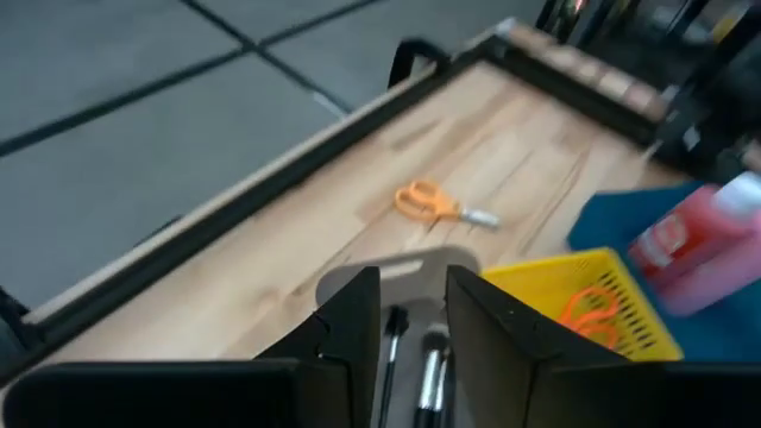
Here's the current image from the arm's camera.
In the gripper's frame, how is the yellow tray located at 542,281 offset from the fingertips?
14.8 cm to the right, then 13.4 cm down, then 24.0 cm forward
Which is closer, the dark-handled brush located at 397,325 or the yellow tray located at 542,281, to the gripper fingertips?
dark-handled brush
